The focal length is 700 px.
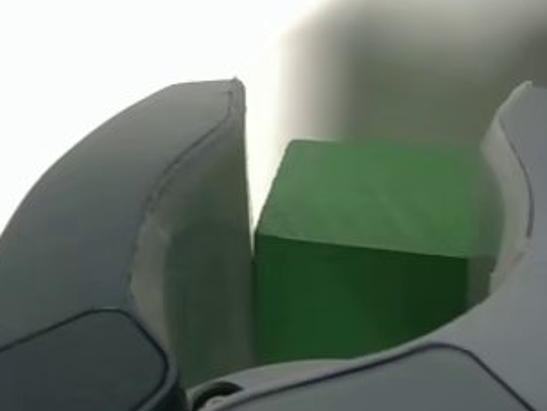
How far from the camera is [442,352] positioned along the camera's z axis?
6.4cm

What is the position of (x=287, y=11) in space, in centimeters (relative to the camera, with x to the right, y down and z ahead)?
(0.4, -5.2, 18.4)

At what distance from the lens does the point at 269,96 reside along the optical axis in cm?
19.8

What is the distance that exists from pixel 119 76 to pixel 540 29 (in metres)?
0.117

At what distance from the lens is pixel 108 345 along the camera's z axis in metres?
0.072

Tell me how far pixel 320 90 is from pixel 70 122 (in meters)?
0.081

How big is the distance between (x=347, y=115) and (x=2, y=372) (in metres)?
0.141

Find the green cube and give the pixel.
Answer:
[368,243]

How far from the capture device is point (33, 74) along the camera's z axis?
211mm

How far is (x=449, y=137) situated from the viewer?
0.193 metres

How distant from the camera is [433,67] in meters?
0.183

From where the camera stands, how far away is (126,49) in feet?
0.655

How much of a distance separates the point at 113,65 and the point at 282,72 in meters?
0.051

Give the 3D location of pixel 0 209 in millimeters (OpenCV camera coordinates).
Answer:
(-96, 1, 244)

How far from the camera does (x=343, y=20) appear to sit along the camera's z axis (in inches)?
7.17
